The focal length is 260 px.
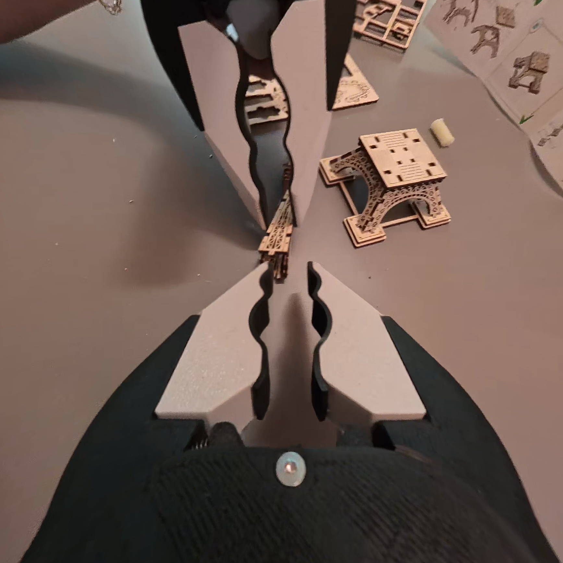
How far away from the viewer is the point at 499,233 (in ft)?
0.67

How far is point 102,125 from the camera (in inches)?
8.89

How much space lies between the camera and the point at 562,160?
219 millimetres

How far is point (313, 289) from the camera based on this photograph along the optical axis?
0.12 metres

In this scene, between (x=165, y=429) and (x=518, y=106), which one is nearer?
(x=165, y=429)

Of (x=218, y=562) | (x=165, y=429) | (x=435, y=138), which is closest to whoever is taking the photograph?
(x=218, y=562)

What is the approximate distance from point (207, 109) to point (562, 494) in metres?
0.28

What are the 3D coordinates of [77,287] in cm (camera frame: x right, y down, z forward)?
(-13.0, 0.4, 17.2)

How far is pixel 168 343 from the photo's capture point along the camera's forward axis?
83 millimetres

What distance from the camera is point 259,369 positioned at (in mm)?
74

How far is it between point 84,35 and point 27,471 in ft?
1.21

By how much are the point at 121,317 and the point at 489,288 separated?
9.99 inches

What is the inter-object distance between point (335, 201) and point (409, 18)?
289 millimetres

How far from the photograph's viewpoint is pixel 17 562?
0.396 feet

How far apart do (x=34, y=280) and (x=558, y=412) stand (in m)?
0.34

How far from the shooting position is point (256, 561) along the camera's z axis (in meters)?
0.04

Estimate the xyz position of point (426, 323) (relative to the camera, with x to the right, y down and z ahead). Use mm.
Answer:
(99, 29, 173)

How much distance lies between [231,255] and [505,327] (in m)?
0.20

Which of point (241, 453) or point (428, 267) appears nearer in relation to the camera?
point (241, 453)

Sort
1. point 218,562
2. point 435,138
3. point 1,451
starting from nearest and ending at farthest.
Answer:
1. point 218,562
2. point 1,451
3. point 435,138

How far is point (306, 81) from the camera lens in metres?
0.13

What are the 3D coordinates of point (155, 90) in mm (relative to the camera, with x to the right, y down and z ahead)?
(-113, -172, 245)

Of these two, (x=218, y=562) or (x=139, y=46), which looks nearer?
(x=218, y=562)
